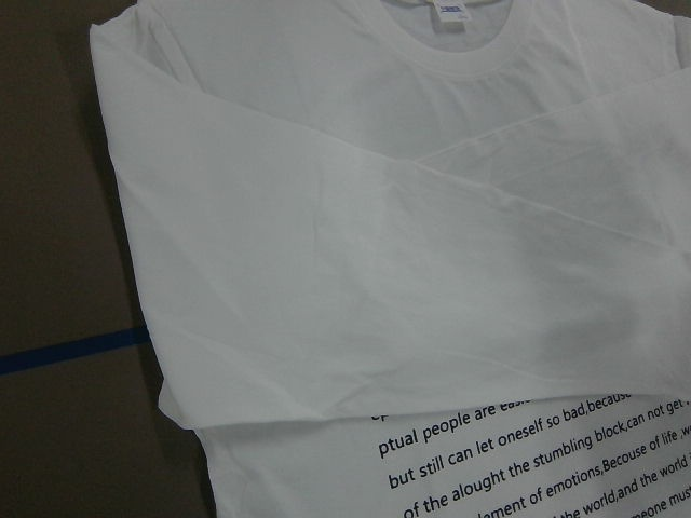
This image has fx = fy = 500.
distance camera the surface at (126,214)
(in centimeters) -> Approximately 30.6 centimetres.
What's the depth to the surface at (428,330), in centimeters? -> Approximately 35.2 centimetres.
From where the camera is, is the surface at (528,437) the more distant one compared to the surface at (28,67)? Return a boolean. -> True
